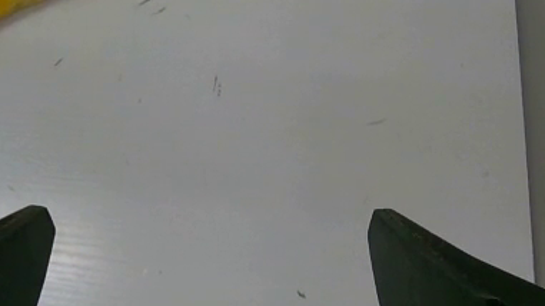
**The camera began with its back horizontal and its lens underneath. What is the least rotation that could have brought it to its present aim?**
17 deg

